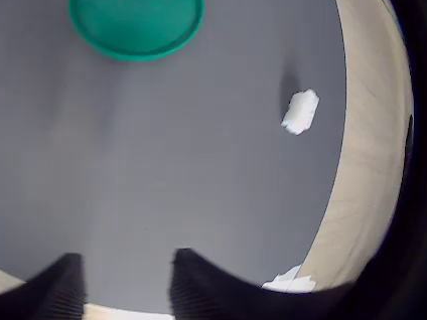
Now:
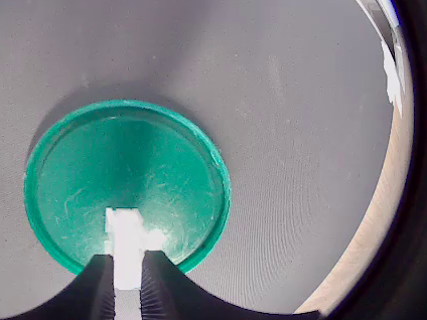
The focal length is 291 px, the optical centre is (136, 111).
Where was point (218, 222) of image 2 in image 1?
[195, 4]
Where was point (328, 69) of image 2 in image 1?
out of view
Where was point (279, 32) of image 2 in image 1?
out of view
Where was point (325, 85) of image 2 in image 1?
out of view
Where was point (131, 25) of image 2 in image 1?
out of view
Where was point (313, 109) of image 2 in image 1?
out of view
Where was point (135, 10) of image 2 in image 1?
out of view
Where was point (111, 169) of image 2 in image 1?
out of view
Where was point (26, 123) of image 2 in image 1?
out of view
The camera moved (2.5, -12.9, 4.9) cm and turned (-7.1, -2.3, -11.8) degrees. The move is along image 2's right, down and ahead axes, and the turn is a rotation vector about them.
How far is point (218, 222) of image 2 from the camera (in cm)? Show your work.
Match in image 1: (195, 4)
Lens distortion: too large to triangulate
Depth by eye ≈ 11.1 cm
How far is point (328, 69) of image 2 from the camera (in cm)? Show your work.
Match in image 1: out of view, so can't triangulate
Depth by eye ≈ 11.2 cm
